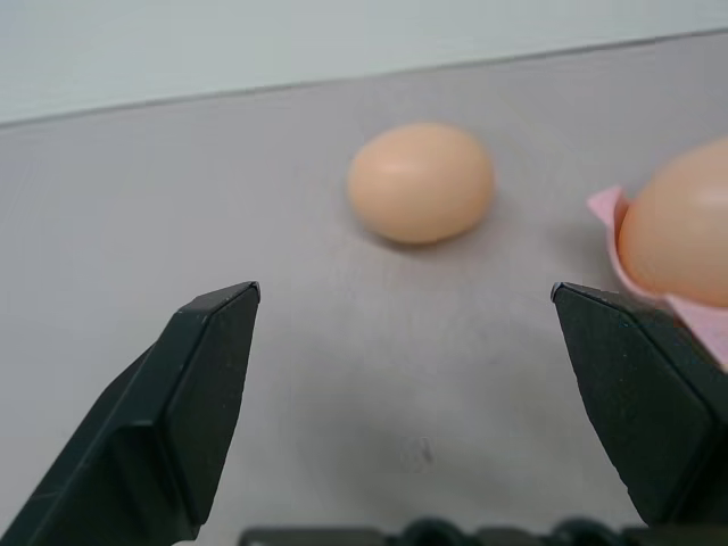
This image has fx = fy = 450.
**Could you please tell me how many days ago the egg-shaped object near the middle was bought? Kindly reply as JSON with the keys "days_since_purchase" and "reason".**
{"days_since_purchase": null, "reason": "A photo can't show when the object was bought, so I'm unable to tell."}

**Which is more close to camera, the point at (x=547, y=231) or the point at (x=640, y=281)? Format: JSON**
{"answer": "point at (x=640, y=281)"}

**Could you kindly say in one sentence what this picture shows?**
The picture shows an open dark gripper over a light grey surface with two egg-like objects, one of them in a pink holder or wrapping.

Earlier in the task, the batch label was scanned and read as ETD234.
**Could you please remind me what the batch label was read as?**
The batch label was read as ETD234.

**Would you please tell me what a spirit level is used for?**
A spirit level is used to check whether a surface is perfectly horizontal or vertical.

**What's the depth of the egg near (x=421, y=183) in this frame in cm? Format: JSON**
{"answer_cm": 14.9}

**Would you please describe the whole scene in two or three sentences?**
Two smooth, peach-coloured, egg-shaped objects rest on a pale grey surface, and the one at the right edge sits in something pink. The dark jaws of a gripper reach in from the lower left and lower right, with nothing held between them. A whitish area runs across the top of the view.

